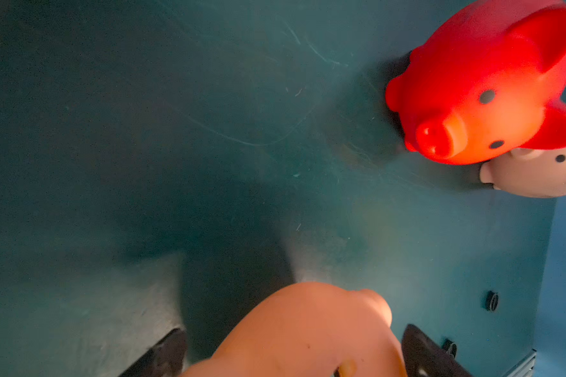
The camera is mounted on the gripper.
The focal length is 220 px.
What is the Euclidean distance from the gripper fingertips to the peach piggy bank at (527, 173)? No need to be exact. Approximately 33cm.
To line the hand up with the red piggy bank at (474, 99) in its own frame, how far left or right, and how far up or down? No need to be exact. 12cm right, then 8cm up.
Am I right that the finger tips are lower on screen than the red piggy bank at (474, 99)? Yes.
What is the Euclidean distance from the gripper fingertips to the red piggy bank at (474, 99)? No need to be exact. Approximately 17cm.
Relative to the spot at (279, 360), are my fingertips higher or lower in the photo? Higher.
